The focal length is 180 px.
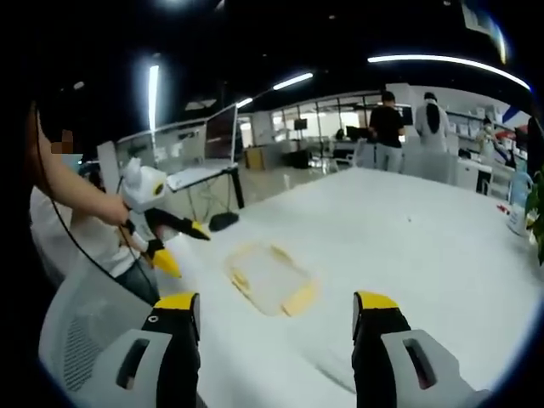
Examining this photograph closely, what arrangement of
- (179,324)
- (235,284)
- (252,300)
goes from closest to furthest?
(179,324) → (252,300) → (235,284)

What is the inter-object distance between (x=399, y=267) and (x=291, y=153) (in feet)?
16.616

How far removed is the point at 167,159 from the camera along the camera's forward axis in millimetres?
4516

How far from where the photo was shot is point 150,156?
4.242 metres

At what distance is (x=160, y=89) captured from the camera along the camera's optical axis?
9.347 ft

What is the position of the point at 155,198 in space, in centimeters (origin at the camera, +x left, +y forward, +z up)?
(20.5, 25.9, 1.9)

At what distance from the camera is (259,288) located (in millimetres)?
293

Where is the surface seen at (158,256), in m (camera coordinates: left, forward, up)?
(0.173, 0.221, -0.069)

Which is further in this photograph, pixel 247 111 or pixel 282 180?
pixel 247 111

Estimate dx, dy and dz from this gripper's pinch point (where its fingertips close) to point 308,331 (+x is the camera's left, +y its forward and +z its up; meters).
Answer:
(-0.035, 0.075, -0.112)

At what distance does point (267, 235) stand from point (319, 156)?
4.843 metres

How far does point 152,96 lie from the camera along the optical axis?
8.937 feet

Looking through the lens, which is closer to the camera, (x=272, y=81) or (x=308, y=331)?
(x=308, y=331)

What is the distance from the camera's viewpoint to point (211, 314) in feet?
0.795

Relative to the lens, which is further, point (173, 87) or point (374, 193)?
point (173, 87)

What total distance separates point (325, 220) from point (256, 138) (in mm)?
5422

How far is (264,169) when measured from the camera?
4955 mm

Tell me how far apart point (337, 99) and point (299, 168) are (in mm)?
2433

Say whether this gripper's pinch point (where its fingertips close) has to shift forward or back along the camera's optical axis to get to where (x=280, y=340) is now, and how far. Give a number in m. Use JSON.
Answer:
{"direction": "forward", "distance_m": 0.069}

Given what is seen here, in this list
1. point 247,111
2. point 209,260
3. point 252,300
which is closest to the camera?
point 252,300

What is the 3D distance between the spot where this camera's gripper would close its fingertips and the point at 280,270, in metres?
0.213

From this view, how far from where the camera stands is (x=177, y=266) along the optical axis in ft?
0.757

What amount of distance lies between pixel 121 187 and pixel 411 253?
572mm

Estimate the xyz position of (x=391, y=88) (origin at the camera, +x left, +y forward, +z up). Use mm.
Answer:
(-3113, 3242, 3239)

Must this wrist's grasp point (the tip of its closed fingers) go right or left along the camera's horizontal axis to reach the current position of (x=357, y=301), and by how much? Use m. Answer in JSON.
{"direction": "right", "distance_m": 0.040}

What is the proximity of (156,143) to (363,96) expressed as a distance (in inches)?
242.14

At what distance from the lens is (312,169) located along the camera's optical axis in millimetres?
4653
